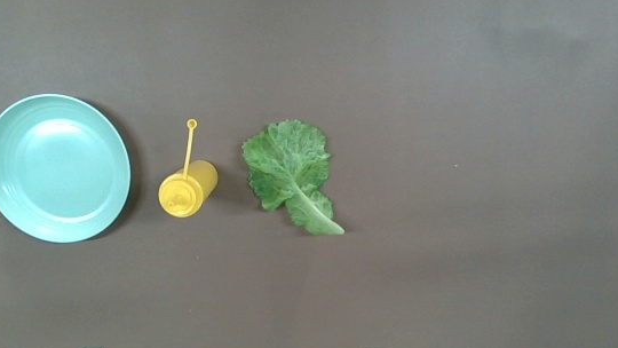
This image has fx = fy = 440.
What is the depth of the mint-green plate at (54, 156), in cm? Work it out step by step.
Real size ~ 20.0 cm
Opposite edges: (56, 94), (56, 242)
Size in the image = 242 - 94 = 148 px
Distance from the camera = focal length * real size / size in the image = 440 * 20.0 / 148 = 59.5 cm
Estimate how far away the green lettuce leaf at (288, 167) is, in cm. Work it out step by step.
Real size ~ 14.1 cm
Opposite edges: (280, 122), (300, 226)
Size in the image = sqrt((300 - 280)**2 + (226 - 122)**2) = 106 px
Distance from the camera = focal length * real size / size in the image = 440 * 14.1 / 106 = 58.5 cm
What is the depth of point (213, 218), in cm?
62.4
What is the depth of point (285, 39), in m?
0.577
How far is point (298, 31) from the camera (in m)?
0.575
